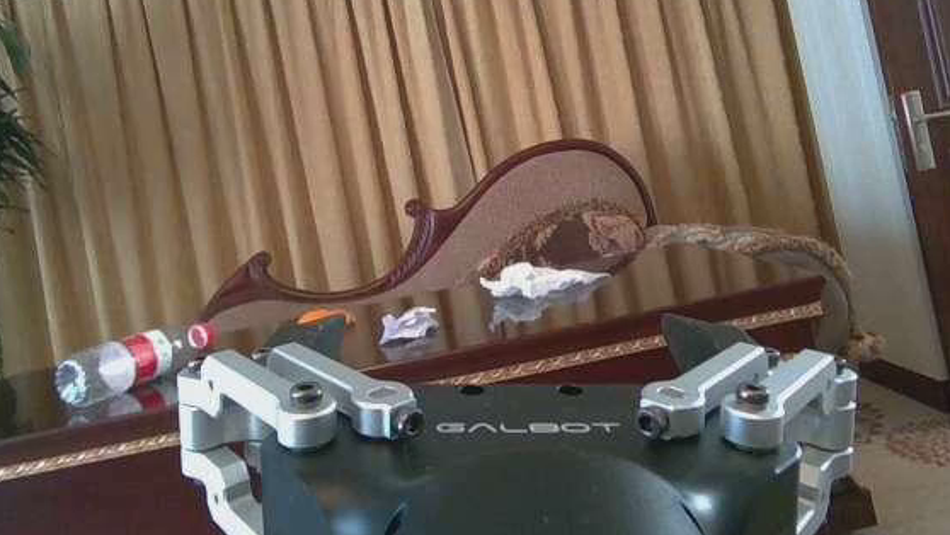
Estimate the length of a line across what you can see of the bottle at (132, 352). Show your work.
True size ~ 6.1 cm
Opposite edges: (127, 337), (143, 382)
Size in the image = sqrt((143 - 127)**2 + (382 - 337)**2) = 48 px
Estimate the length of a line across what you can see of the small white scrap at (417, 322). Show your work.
True size ~ 6.5 cm
Opposite edges: (384, 330), (436, 318)
Size in the image = sqrt((436 - 384)**2 + (330 - 318)**2) = 53 px
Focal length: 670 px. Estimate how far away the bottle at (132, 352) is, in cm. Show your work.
Distance from the camera = focal length * true size / size in the image = 670 * 6.1 / 48 = 85.1 cm
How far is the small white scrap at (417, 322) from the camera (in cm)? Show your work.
Distance from the camera = focal length * true size / size in the image = 670 * 6.5 / 53 = 82.2 cm
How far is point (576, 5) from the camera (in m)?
2.96
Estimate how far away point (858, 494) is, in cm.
142.9
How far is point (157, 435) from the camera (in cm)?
69.8
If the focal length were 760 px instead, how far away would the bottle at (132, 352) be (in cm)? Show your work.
Distance from the camera = focal length * true size / size in the image = 760 * 6.1 / 48 = 96.6 cm
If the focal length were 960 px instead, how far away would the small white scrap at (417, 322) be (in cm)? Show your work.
Distance from the camera = focal length * true size / size in the image = 960 * 6.5 / 53 = 117.7 cm
